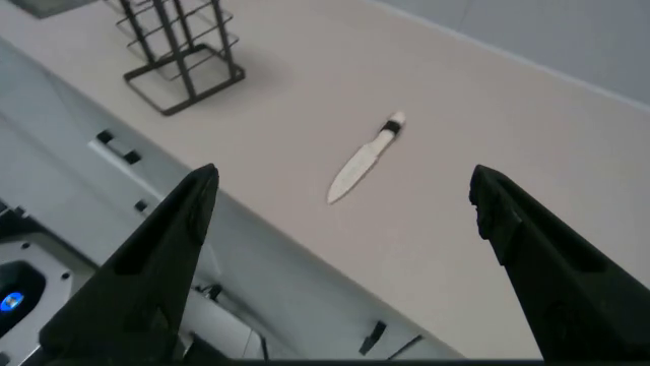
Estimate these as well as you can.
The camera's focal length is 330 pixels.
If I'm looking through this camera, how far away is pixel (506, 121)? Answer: about 46.9 cm
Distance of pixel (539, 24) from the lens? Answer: about 60.5 cm
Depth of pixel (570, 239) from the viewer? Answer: about 8.2 cm
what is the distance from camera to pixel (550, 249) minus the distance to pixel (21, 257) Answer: about -26.7 cm
